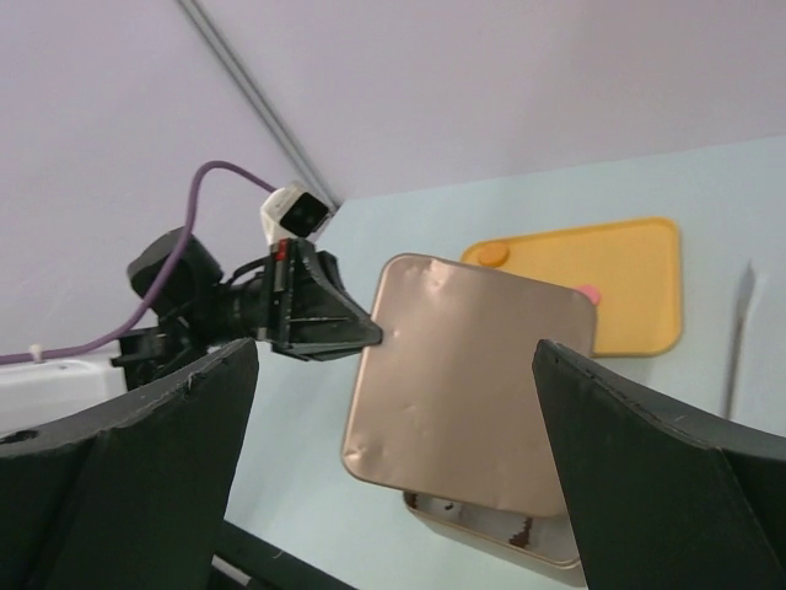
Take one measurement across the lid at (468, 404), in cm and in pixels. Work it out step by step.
Actual size ≈ 18.1 cm
Edge pixels: (449, 499), (496, 270)
Apparent size = √((496 - 449)² + (499 - 270)²) = 234 px
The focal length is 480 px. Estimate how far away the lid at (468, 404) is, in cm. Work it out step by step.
Distance = focal length × actual size / apparent size = 480 × 18.1 / 234 = 37.1 cm
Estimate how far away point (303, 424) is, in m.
0.69
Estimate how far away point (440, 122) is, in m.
0.84
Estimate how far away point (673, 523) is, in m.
0.08
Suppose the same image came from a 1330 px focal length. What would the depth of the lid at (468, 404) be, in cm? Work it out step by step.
Distance = focal length × actual size / apparent size = 1330 × 18.1 / 234 = 102.9 cm
